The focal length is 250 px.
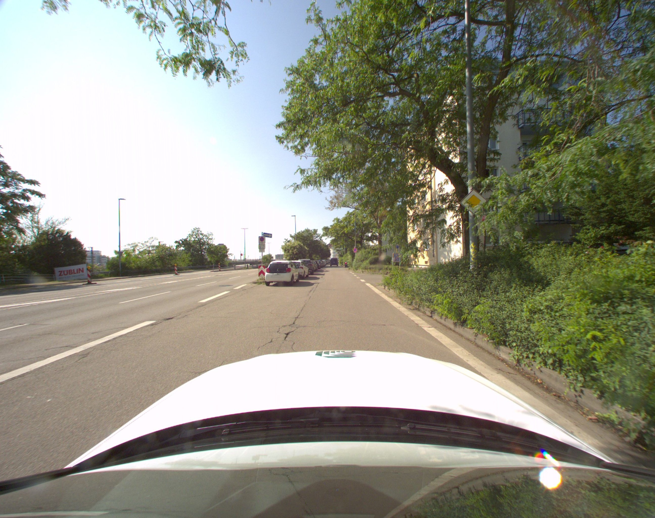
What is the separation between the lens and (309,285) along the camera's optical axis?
572 inches

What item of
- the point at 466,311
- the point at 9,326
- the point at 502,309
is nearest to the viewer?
the point at 502,309

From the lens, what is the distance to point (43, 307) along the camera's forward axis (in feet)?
27.7

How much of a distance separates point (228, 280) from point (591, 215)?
26376 mm

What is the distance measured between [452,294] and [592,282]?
2509 millimetres

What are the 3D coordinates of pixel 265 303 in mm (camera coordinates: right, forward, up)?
(-2347, 8703, -1610)

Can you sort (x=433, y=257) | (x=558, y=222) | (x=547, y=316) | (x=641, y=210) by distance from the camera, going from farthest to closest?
(x=433, y=257) > (x=558, y=222) > (x=641, y=210) > (x=547, y=316)

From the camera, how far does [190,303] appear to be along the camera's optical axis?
9.06 metres

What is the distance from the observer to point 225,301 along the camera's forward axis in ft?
30.7

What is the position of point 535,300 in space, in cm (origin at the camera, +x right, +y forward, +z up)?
(287, 345, -60)

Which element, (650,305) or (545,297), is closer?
(650,305)

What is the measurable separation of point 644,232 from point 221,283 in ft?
86.1

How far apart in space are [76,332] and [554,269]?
10090mm

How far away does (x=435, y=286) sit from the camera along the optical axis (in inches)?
243

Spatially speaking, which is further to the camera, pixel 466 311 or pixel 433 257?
pixel 433 257

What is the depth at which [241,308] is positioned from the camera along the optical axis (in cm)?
796

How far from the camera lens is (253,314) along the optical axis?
23.0ft

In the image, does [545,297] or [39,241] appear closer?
[545,297]

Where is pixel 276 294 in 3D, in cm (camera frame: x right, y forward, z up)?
(-245, 1088, -163)

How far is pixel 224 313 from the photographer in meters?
7.25

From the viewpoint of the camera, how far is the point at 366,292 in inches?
439

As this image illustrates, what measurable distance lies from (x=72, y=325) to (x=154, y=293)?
659 centimetres

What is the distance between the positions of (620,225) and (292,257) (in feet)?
95.8
